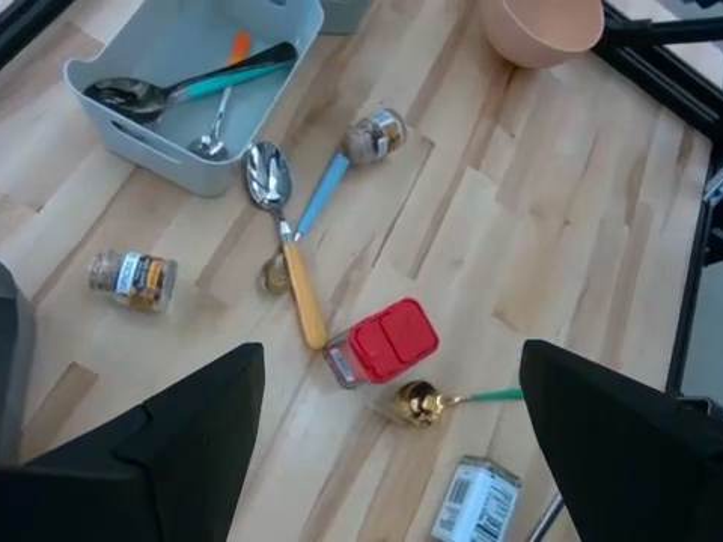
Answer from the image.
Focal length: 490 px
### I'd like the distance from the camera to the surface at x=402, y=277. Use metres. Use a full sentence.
The surface at x=402, y=277 sits 0.475 m from the camera.

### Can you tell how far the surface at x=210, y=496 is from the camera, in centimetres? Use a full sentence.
In this image, the depth of the surface at x=210, y=496 is roughly 7.6 cm.

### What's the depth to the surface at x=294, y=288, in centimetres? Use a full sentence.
The estimated depth of the surface at x=294, y=288 from the camera is 42.8 cm.

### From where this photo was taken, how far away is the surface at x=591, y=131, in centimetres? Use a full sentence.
Along the camera's viewing axis, the surface at x=591, y=131 is 62.3 cm out.

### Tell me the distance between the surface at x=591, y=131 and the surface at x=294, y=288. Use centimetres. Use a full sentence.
The surface at x=591, y=131 and the surface at x=294, y=288 sit about 44.4 cm from each other.

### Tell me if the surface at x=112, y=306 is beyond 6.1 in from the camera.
Yes.

